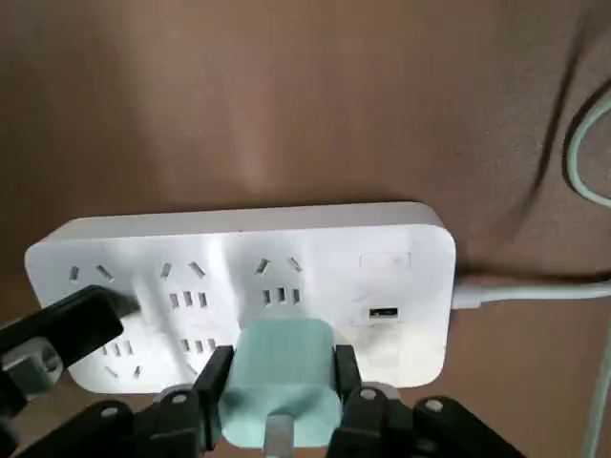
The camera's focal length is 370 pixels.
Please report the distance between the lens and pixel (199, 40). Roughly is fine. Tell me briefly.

Looks like 145mm.

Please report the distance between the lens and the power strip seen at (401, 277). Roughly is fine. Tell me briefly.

Looks like 153mm.

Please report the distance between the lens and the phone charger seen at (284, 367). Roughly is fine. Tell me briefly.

Looks like 133mm.

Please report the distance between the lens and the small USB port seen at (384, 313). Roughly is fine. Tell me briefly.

Looks like 160mm.

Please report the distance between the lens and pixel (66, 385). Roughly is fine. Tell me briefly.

Looks like 219mm.

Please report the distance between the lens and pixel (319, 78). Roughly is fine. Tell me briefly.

Looks like 150mm.

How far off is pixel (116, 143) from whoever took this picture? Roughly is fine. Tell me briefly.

I'd say 161mm.

